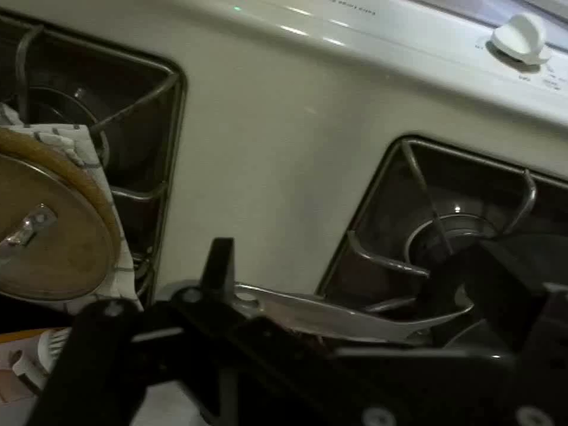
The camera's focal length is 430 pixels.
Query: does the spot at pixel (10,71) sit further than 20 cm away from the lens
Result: yes
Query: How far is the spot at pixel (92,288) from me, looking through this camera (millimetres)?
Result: 390 mm, roughly.
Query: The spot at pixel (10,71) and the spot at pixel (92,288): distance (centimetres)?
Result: I'd say 19.2 cm.
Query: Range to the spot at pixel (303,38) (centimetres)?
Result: 30.7 cm from the camera.
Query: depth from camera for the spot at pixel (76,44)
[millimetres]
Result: Estimated at 318 mm.
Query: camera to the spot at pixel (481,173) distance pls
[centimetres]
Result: I'd estimate 36.1 cm.
